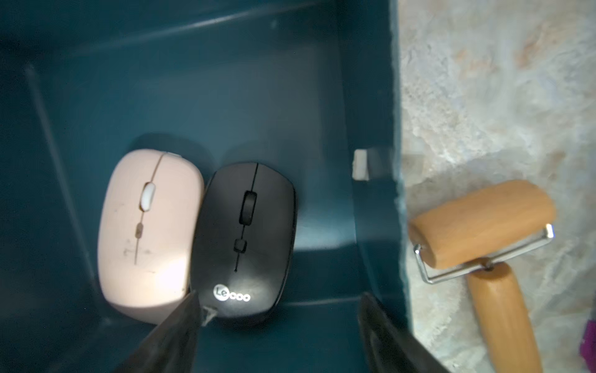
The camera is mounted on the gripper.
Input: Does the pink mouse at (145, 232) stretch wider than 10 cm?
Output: No
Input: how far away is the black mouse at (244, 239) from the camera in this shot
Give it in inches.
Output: The black mouse at (244, 239) sits about 4.7 in away.
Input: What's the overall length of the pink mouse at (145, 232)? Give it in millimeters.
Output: Maybe 100 mm.
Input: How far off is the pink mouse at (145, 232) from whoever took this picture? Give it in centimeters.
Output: About 12.0 cm.
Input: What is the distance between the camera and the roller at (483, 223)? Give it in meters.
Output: About 0.106 m from the camera.
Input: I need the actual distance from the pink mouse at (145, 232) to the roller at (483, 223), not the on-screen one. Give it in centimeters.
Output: I'd say 18.3 cm.
